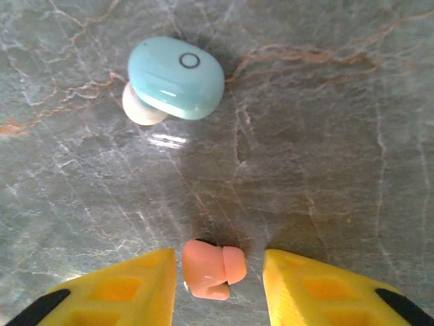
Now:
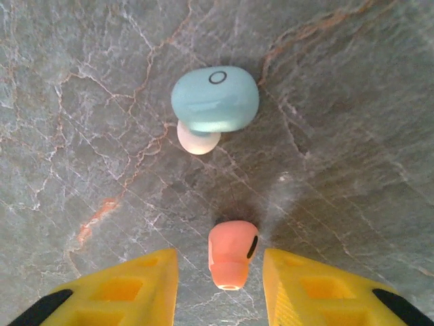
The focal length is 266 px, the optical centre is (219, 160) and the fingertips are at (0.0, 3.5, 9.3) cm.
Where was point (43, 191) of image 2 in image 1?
out of view
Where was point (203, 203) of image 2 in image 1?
[124, 167]
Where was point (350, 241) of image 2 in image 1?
[248, 244]
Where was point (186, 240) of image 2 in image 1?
[94, 194]
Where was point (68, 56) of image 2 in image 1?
out of view
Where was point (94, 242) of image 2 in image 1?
out of view
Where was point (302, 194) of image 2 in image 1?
[223, 194]
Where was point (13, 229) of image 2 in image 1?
out of view
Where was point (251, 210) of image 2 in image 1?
[171, 190]
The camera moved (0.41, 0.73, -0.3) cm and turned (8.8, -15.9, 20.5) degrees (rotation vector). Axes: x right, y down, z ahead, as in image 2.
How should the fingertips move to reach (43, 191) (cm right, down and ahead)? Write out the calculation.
In image 1: out of view, so can't triangulate
Depth ~ 13.2 cm
Right of the camera = (x - centre x) * depth / focal length = (43 - 219) * 13.2 / 266 = -8.7 cm
Down from the camera = (y - centre y) * depth / focal length = (191 - 160) * 13.2 / 266 = 1.5 cm
From the fingertips = (right, down, depth) - fingertips = (-8.7, 1.5, 13.2) - (0.0, 3.5, 9.3) = (-8.7, -2.0, 3.9) cm
Between the fingers? no
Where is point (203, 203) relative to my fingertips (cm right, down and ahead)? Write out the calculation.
In image 1: (124, 167)
Lens distortion: small
Without the rotation = (124, 167) rotated by (-8.8, 15.9, -20.5) degrees = (214, 225)
Shift in y = 225 - 203 = 22 px
Pixels from centre = 225 - 160 = 65 px
Depth = (focal length * move down - pixels from centre * move ahead) / shift = (266 * 0.73 - 65 * (-0.3)) / 22 = (194.18 - (-19.5)) / 22 = 213.68 / 22 = 9.7 cm
Right of the camera = (x - centre x) * depth / focal length = (203 - 219) * 9.7 / 266 = -0.6 cm
Down from the camera = (y - centre y) * depth / focal length = (203 - 160) * 9.7 / 266 = 1.6 cm
From the fingertips = (right, down, depth) - fingertips = (-0.6, 1.6, 9.7) - (0.0, 3.5, 9.3) = (-0.6, -1.9, 0.4) cm
Between the fingers? maybe
